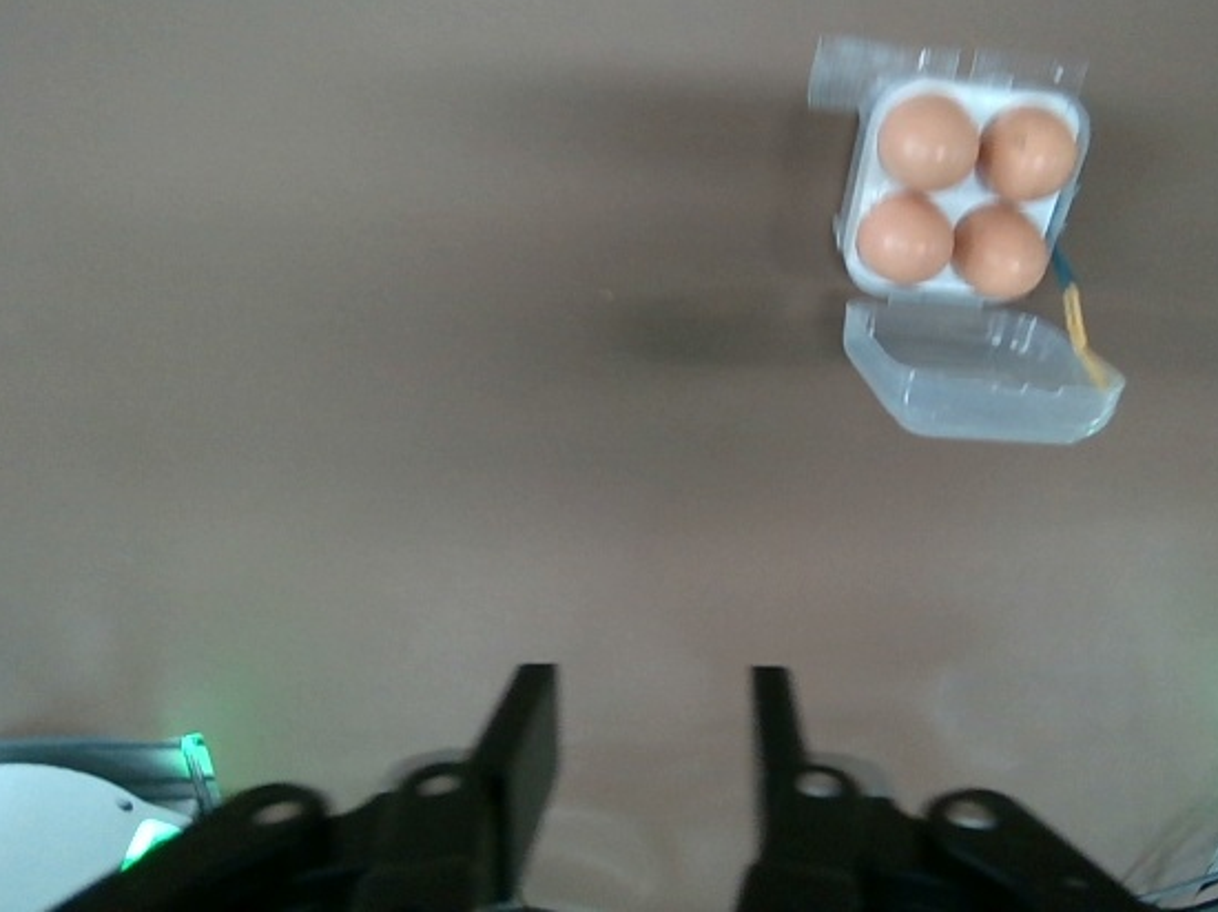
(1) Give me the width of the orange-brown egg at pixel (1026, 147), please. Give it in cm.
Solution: 4.0 cm
